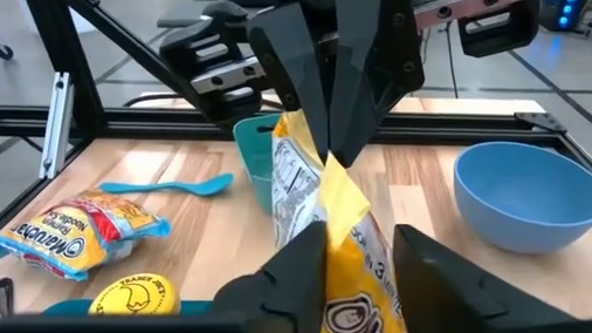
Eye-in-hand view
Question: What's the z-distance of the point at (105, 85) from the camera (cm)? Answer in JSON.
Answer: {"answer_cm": 289.1}

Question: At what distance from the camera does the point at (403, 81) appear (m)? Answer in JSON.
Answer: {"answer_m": 0.181}

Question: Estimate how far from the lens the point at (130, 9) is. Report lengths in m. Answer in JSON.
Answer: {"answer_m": 3.729}

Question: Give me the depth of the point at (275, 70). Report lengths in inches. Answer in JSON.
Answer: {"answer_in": 7.3}

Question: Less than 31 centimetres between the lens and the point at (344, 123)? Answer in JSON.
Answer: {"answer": true}

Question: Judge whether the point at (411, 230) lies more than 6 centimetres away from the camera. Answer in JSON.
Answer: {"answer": true}

